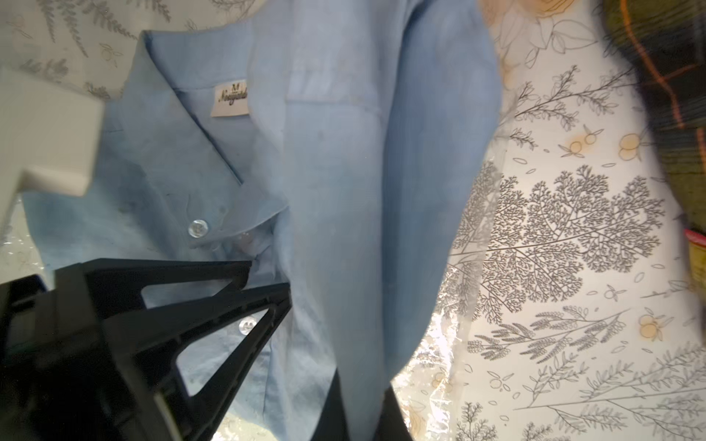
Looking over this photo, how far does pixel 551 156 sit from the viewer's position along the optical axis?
16.0 centimetres

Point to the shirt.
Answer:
(343,191)

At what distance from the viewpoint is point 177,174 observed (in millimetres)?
180

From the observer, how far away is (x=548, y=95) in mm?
154

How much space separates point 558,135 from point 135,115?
288 mm

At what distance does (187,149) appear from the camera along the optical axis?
0.178m

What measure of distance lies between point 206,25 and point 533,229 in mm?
263

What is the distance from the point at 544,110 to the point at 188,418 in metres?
0.242

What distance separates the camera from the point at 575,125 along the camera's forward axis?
155 mm

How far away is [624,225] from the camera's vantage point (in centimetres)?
16.1

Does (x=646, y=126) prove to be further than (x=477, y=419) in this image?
No

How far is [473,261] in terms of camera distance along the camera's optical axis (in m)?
0.177

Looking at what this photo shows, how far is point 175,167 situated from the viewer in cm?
17.9

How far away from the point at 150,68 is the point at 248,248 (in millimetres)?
134

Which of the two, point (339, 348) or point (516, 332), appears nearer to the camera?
point (339, 348)

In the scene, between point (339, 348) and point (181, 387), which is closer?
point (339, 348)

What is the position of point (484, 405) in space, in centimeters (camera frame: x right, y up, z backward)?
(10.2, -13.5, -19.5)

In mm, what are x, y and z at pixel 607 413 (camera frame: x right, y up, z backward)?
(189, -134, -184)
